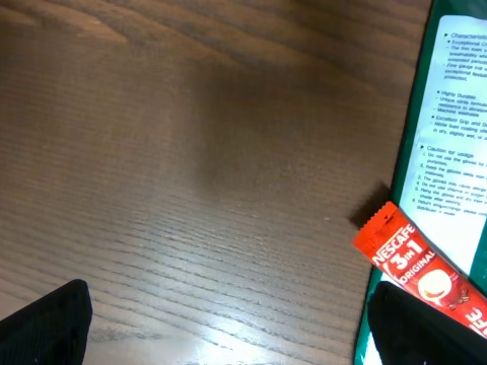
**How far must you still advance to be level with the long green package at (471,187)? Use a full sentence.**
The remaining forward travel before the fingers are even with the long green package at (471,187) is 0.10 m.

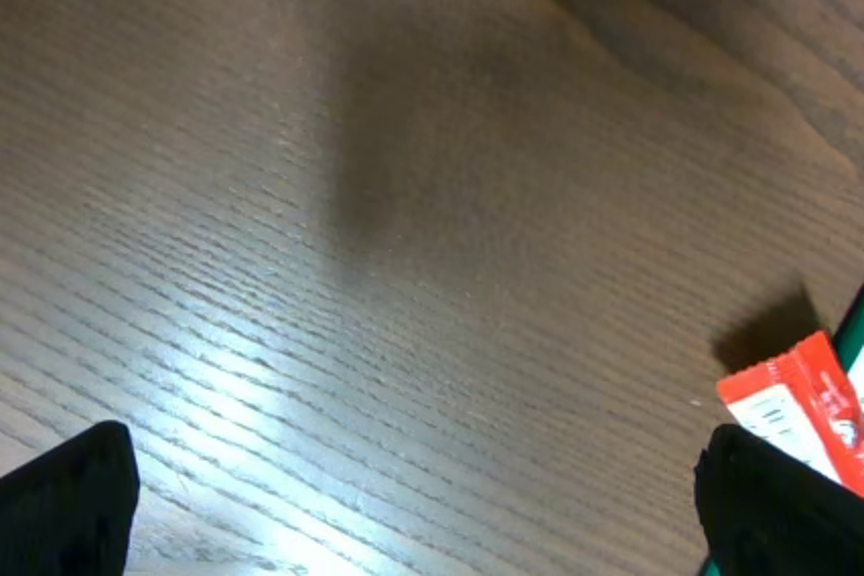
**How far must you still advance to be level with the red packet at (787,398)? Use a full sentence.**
The remaining forward travel before the fingers are even with the red packet at (787,398) is 0.08 m.

